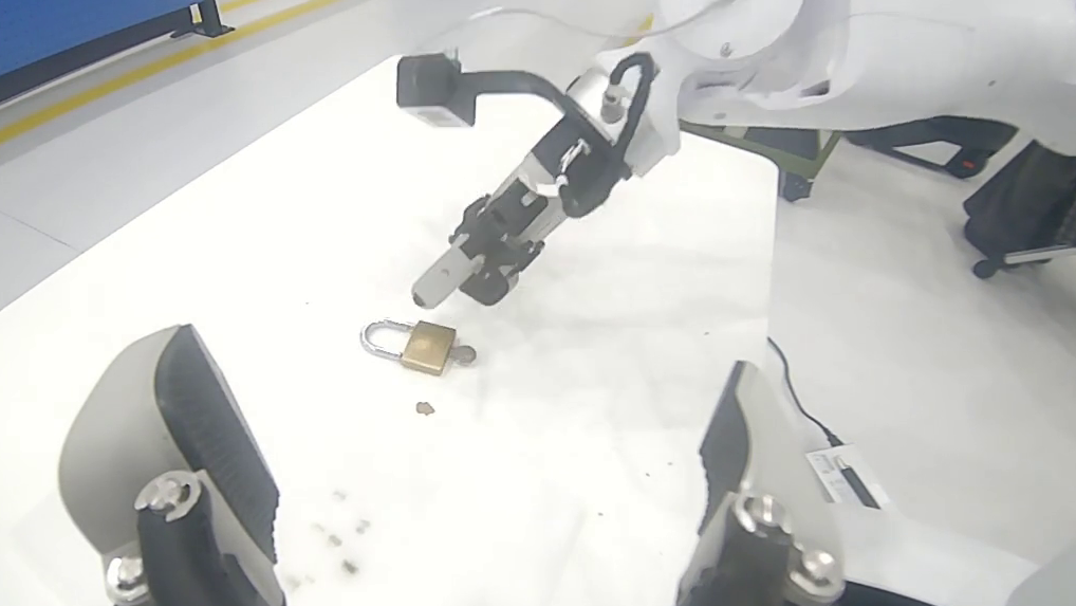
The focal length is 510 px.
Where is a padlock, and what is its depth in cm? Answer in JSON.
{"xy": [430, 344], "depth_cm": 40.3}
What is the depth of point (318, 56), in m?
2.183
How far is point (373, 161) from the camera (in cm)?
57.7
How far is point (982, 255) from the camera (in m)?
1.719
